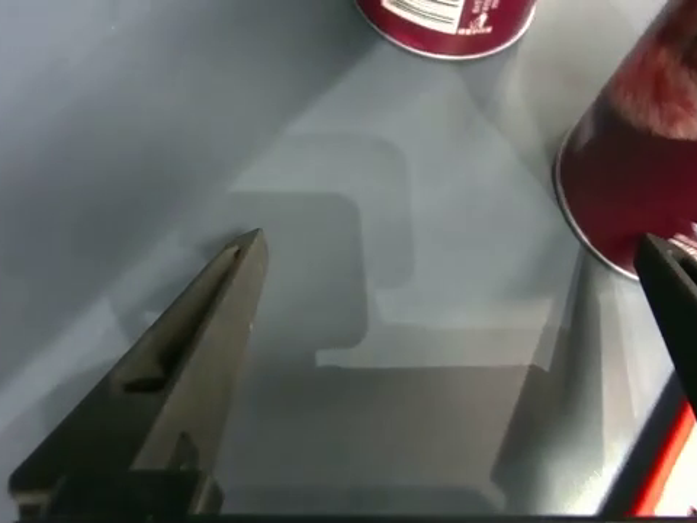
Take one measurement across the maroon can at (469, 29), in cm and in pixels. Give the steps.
Physical size ~ 5.1 cm
Edge pixels: (376, 29), (524, 29)
Apparent size = 524 - 376 = 148 px
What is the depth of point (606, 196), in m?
0.130
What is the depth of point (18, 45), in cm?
14.7
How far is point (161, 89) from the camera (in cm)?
14.7
